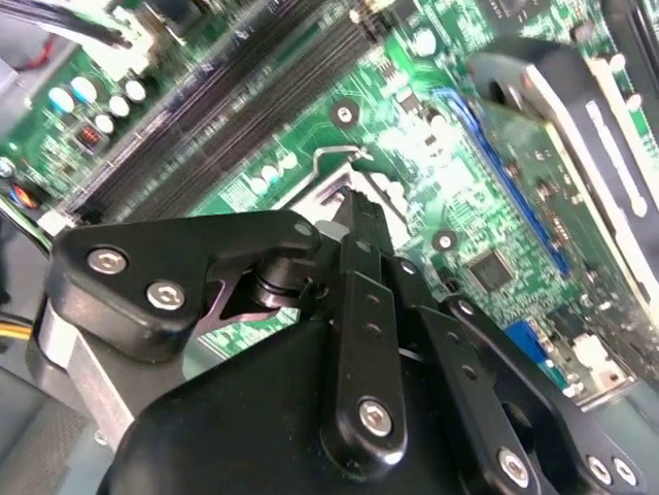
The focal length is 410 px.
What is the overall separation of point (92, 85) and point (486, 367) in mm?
159

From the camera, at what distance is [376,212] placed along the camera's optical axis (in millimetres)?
155

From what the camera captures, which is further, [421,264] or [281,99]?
[421,264]

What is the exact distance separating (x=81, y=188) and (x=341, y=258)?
0.111 metres

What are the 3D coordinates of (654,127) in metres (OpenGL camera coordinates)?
(0.132, 0.048, -0.163)

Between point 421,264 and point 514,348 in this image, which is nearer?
point 514,348

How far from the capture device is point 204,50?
0.148m

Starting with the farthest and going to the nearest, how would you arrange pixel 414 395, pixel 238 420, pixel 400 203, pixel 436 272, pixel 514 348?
pixel 436 272 → pixel 400 203 → pixel 514 348 → pixel 414 395 → pixel 238 420

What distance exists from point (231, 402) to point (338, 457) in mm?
18

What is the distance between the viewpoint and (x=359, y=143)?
0.548ft

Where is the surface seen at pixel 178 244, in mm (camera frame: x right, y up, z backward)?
(-31, 0, -85)

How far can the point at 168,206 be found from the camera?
0.173 m

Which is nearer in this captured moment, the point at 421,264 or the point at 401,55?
the point at 401,55

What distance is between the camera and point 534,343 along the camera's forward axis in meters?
0.213

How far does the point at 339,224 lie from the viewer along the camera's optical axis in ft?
0.465

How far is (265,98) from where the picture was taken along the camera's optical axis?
15.4 centimetres

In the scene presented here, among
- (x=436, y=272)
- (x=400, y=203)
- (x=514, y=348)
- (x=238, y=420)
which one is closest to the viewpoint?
(x=238, y=420)

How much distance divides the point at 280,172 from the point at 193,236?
3.40 inches

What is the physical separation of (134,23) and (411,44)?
9.4 cm

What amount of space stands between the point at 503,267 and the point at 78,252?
0.591 feet

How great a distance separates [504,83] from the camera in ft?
0.372

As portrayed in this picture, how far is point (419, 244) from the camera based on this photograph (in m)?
0.191

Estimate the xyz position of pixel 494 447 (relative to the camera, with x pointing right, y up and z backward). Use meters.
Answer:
(0.028, -0.034, -0.069)
